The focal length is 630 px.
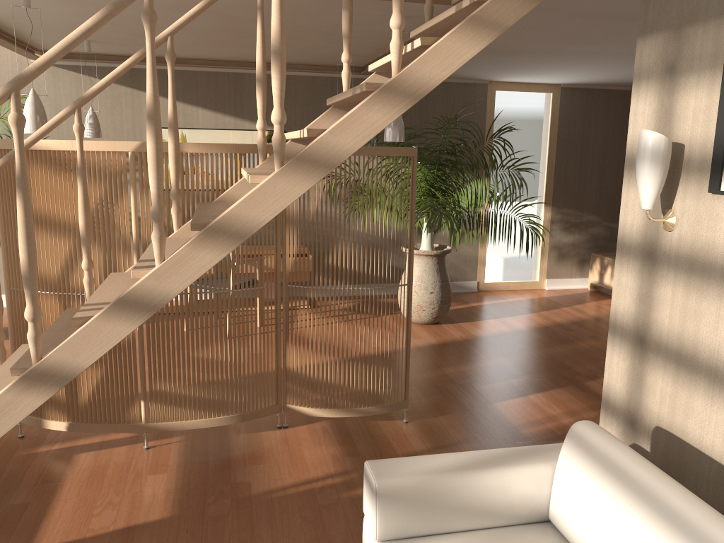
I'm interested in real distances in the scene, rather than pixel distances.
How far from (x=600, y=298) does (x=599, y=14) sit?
4.27 metres

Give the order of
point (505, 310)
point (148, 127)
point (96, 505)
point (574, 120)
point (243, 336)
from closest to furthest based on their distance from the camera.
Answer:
1. point (148, 127)
2. point (96, 505)
3. point (243, 336)
4. point (505, 310)
5. point (574, 120)

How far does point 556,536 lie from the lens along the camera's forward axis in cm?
205

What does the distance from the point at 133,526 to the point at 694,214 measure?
2558 millimetres

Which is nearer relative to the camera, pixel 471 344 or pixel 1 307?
pixel 1 307

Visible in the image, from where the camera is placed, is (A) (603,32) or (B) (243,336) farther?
(A) (603,32)

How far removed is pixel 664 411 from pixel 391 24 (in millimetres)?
1715

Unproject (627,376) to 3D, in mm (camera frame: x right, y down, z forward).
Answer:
(1063, 420, 2510)

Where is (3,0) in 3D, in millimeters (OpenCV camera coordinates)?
(-2191, -1659, 3836)

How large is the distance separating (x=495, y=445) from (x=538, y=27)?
2.58 meters

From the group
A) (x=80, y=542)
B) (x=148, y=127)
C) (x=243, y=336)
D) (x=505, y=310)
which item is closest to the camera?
(x=148, y=127)

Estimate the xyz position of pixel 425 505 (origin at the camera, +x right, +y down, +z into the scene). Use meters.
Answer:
(0.21, 0.76, 2.04)

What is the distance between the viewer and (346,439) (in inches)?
141

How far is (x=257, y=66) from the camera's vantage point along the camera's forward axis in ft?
9.91

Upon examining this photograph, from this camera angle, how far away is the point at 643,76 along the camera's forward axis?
2372 millimetres

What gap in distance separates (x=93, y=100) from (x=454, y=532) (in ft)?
18.5

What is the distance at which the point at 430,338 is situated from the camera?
5.53m

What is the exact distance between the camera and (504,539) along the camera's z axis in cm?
202

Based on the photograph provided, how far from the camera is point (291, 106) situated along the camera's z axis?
259 inches

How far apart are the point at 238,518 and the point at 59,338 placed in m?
1.10

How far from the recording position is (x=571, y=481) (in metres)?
2.03

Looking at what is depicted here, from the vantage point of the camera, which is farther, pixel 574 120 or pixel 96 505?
pixel 574 120

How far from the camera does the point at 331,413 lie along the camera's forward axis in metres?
3.62
